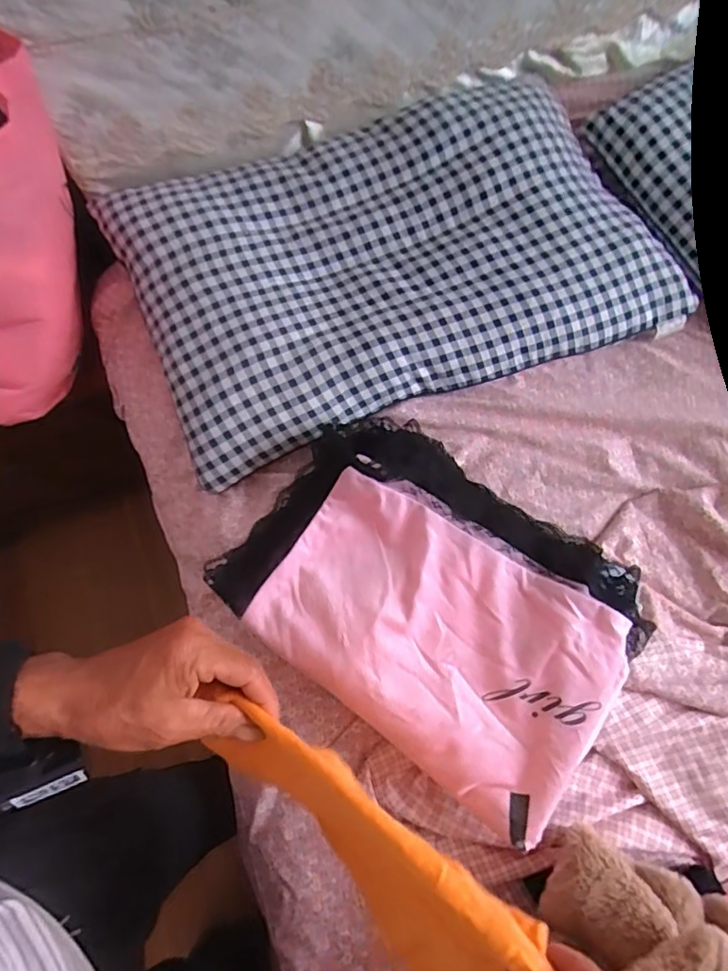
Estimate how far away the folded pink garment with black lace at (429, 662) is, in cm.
59.7
